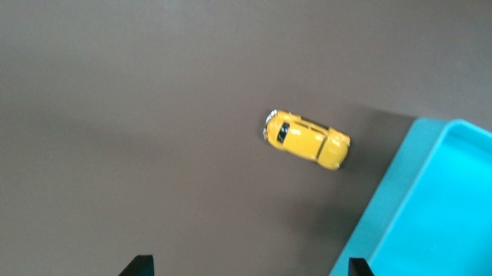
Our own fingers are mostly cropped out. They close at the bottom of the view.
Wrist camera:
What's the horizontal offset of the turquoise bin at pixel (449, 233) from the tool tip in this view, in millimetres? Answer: Right by 253 millimetres.
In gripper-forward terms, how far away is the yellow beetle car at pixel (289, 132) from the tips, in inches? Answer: 9.5 inches.
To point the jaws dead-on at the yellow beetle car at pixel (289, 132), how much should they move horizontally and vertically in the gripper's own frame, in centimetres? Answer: Right by 2.9 centimetres, then up by 4.7 centimetres.
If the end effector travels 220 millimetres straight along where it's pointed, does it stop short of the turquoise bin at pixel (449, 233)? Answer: Yes.
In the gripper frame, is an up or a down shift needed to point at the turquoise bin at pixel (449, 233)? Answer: Down.
